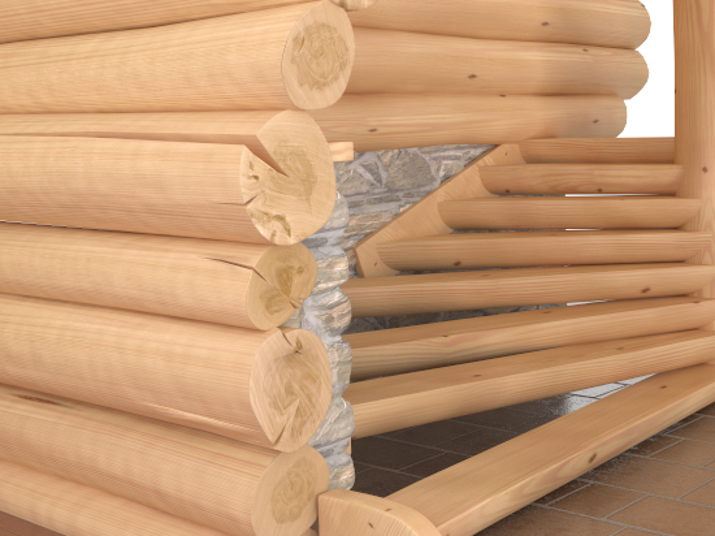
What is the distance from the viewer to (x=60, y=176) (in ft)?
14.6

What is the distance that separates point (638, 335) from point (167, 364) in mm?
2862

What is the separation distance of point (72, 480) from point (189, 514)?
806mm

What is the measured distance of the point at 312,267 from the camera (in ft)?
13.4

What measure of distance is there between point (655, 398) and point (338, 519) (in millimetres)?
2114

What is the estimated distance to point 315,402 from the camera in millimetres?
4069

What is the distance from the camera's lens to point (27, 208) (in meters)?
4.76

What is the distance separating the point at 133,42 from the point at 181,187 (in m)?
0.76

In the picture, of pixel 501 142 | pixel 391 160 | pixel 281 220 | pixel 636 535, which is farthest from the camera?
pixel 501 142

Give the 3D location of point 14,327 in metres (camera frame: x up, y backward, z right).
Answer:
(-0.24, -4.93, -1.39)

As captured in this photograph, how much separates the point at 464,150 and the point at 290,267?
9.67 feet

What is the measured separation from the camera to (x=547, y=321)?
225 inches

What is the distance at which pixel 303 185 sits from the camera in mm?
3976

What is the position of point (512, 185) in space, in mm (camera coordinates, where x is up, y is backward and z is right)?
(485, -6733, 915)

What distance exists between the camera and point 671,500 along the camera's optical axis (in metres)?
4.71

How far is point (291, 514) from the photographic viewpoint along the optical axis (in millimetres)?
4103

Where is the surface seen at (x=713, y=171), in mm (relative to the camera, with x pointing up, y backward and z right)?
(527, -6161, 1950)

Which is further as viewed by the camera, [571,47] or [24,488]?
[571,47]

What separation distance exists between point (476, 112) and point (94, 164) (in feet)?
9.39

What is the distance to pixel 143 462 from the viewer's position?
4.43 meters

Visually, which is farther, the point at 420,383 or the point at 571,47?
the point at 571,47

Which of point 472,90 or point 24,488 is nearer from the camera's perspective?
point 24,488

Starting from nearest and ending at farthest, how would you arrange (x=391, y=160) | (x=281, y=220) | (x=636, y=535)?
(x=281, y=220)
(x=636, y=535)
(x=391, y=160)
